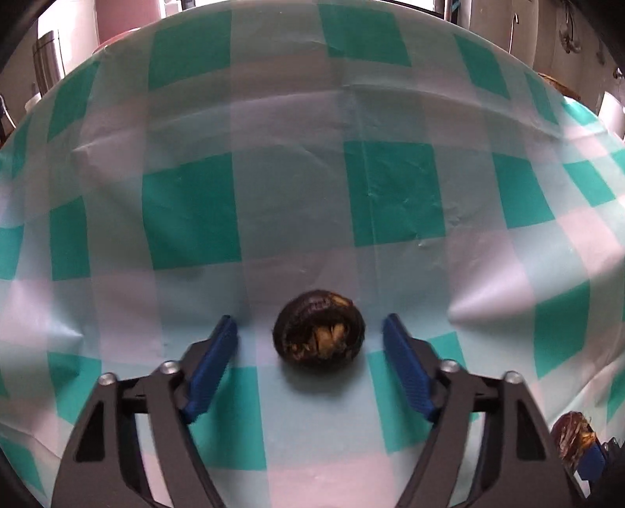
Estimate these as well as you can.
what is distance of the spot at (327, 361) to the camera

around 97 millimeters

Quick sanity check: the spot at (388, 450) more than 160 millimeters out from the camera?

no

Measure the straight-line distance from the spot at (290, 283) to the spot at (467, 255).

around 107 millimeters

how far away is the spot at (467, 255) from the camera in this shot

around 126 millimeters

